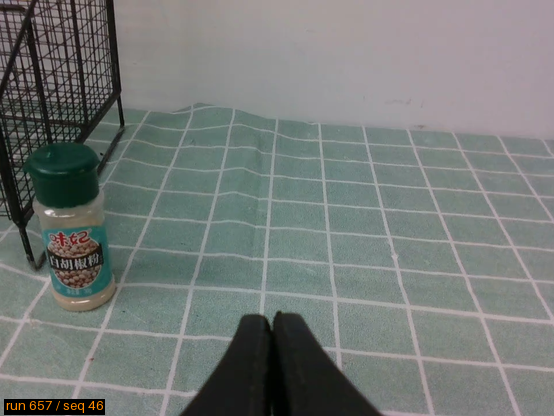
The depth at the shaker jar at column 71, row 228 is 29.6 cm.
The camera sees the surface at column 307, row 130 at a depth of 57.6 cm.
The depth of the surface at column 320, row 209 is 45.1 cm.
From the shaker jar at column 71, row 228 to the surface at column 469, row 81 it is 44.7 cm.
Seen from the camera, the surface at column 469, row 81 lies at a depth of 57.0 cm.
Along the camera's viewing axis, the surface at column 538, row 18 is 53.3 cm out.
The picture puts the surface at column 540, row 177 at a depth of 53.2 cm.
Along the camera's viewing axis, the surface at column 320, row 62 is 55.8 cm out.
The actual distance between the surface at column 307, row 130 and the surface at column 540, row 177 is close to 23.6 cm.
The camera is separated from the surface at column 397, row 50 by 55.2 cm.
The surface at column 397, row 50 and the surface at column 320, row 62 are 8.0 cm apart.
